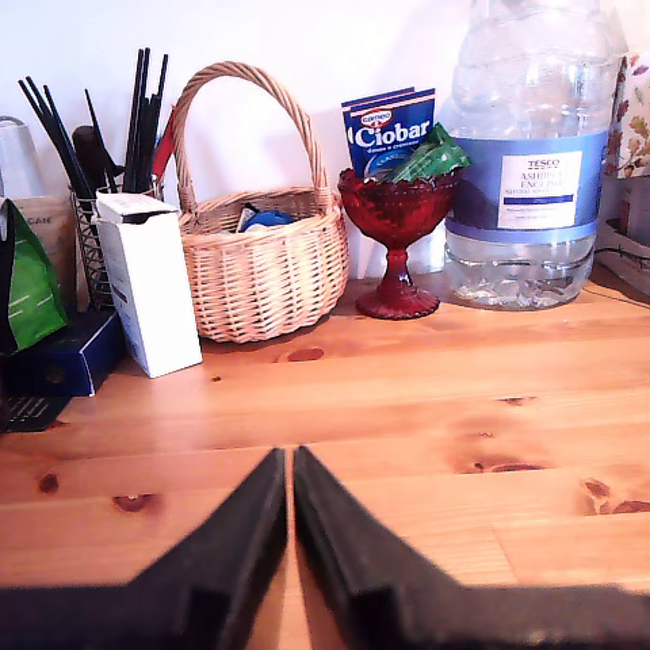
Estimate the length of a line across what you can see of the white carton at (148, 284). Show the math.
True size ≈ 16.3 cm
Opposite edges: (133, 195), (163, 374)
Size in pixels = √((163 - 133)² + (374 - 195)²) = 181 px
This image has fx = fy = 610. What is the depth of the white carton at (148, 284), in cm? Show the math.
Distance from the camera = focal length · true size / size in pixels = 610 · 16.3 / 181 = 54.9 cm
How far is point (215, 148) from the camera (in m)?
0.71
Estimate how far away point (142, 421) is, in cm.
52.3
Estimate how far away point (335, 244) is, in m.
0.60
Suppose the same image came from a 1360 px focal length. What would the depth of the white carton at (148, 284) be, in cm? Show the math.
Distance from the camera = focal length · true size / size in pixels = 1360 · 16.3 / 181 = 122.5 cm
